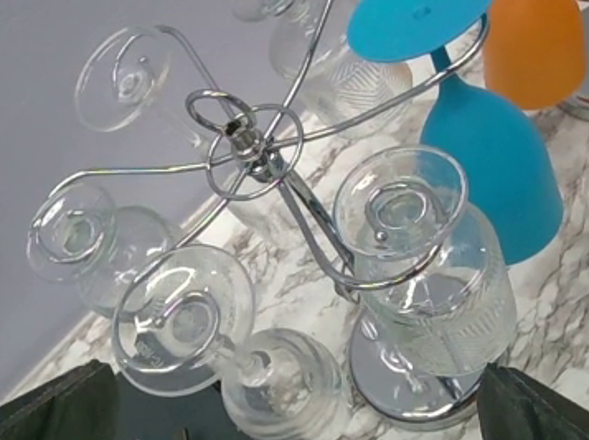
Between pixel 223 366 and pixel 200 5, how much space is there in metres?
0.480

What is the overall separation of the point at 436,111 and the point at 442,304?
13.5 centimetres

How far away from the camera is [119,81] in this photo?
1.309 feet

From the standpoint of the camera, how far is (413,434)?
54.9 centimetres

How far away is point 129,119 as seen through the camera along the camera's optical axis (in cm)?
38.6

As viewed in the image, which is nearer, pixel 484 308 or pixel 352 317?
pixel 484 308

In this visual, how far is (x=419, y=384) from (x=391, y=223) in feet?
1.077

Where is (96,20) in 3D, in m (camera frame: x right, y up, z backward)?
(-0.183, 0.184, -0.634)

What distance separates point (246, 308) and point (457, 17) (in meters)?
0.166

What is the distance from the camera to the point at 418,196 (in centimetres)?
26.6

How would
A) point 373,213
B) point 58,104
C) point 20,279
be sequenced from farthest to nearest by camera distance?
point 20,279 → point 58,104 → point 373,213

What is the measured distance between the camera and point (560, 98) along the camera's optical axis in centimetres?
54.0

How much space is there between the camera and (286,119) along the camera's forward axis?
35.7 cm

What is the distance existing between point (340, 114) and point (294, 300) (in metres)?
0.299

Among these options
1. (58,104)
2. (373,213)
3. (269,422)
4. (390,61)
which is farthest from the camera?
(58,104)

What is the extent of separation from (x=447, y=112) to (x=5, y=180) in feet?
1.587

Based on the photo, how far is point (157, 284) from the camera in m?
0.305

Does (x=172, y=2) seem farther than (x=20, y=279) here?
No

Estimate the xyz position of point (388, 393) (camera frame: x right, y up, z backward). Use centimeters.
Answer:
(8.4, -15.4, -56.0)

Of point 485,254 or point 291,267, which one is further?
point 291,267

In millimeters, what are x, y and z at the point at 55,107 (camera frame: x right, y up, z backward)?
(-233, 108, -657)

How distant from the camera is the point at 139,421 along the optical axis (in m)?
0.631

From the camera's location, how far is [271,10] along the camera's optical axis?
14.87 inches
